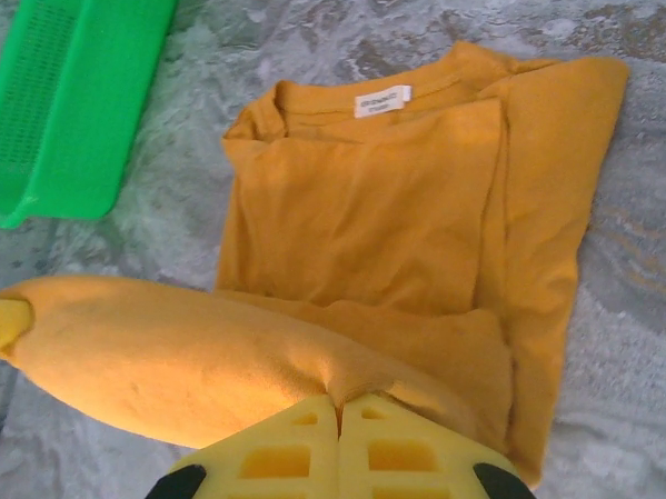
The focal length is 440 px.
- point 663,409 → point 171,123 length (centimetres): 48
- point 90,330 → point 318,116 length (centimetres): 21
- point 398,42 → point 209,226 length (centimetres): 22
